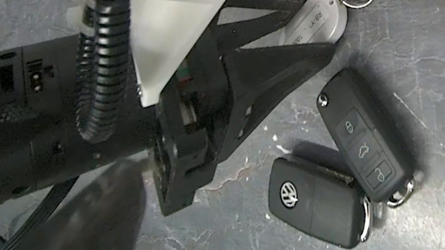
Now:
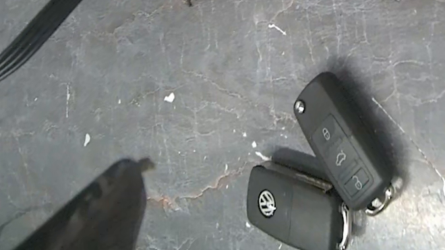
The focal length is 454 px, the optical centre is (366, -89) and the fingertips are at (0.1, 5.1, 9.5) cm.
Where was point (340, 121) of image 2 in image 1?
[363, 114]
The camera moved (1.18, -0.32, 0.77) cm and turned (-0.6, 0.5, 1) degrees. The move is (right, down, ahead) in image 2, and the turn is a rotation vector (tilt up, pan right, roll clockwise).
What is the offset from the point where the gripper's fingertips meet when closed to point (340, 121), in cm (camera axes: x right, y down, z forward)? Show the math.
Same point in image 1: (363, 114)
Lens distortion: small
Without the rotation = (363, 114) rotated by (0.6, -0.5, -1) degrees = (363, 108)
Shift in x = 363 − 340 = 23 px
Pixels from centre = 363 − 366 = -3 px
Depth = (focal length × move right − pixels from centre × move ahead) / shift = (454 × 1.18 − (-3) × 0.77) / 23 = (535.72 − (-2.31)) / 23 = 538.03 / 23 = 23.4 cm
Right of the camera ≈ -1.3 cm
Down from the camera ≈ 10.1 cm
From the fingertips = (right, down, depth) − fingertips = (-1.3, 10.1, 23.4) − (0.1, 5.1, 9.5) = (-1.4, 5.0, 13.9) cm
Between the fingers? no
